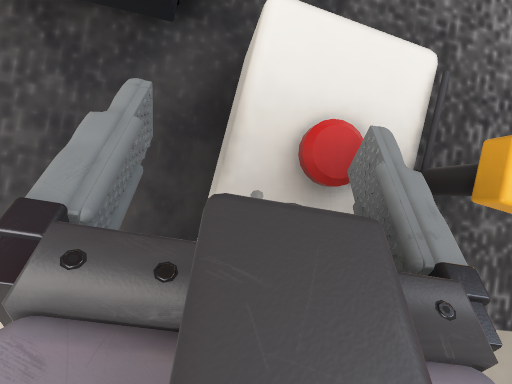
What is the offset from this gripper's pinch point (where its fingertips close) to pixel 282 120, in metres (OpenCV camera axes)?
(0.013, -0.010, 0.027)

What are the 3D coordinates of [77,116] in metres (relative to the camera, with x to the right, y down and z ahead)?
(-0.130, -0.055, 0.249)

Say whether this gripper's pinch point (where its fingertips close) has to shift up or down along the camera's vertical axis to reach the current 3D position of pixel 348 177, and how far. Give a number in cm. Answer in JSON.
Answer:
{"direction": "down", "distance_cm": 2.1}

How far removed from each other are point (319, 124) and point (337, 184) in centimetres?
3.3

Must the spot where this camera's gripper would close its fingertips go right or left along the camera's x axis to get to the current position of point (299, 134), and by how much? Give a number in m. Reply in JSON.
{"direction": "right", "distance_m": 0.022}

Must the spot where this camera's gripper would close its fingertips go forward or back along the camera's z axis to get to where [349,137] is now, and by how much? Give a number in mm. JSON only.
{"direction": "forward", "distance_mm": 22}

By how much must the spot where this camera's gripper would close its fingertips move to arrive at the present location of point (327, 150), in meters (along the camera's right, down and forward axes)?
(0.035, 0.007, 0.020)

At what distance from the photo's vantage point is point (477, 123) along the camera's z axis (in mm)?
308

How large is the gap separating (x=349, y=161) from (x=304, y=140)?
0.085 ft

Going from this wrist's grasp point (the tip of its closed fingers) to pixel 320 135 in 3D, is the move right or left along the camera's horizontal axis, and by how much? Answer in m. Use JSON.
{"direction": "right", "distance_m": 0.032}

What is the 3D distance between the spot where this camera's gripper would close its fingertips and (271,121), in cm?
2.9

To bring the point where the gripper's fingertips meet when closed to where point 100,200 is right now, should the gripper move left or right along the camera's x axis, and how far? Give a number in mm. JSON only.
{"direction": "left", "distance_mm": 44}

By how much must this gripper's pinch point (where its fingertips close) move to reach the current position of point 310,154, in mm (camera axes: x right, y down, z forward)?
(27, 9, 19)

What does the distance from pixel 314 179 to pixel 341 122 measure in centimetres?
3.3

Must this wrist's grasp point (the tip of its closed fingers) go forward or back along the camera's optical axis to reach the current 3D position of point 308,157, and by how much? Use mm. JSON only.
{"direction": "forward", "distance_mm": 20}

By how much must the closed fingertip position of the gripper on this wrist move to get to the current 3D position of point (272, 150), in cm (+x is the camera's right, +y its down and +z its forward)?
(0.7, 0.6, 2.6)

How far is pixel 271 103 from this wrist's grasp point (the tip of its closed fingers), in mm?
33

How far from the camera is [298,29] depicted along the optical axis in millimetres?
185

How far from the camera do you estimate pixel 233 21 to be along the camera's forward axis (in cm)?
27.0

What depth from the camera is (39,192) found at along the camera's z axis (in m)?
0.088
